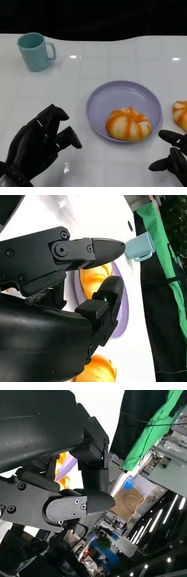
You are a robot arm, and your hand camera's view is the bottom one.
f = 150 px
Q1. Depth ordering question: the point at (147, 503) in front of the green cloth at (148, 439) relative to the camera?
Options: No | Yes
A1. No

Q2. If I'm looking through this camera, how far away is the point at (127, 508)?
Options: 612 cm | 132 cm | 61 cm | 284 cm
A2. 132 cm

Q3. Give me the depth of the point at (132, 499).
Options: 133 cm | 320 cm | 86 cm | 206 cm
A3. 133 cm

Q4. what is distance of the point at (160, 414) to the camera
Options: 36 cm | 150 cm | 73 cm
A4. 73 cm

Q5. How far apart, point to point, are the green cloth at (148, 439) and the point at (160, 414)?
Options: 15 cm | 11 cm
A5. 15 cm

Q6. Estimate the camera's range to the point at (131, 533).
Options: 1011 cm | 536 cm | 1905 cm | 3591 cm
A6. 536 cm

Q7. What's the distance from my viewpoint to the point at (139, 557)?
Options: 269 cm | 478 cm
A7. 478 cm

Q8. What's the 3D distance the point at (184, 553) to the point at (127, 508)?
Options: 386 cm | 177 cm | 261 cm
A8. 261 cm

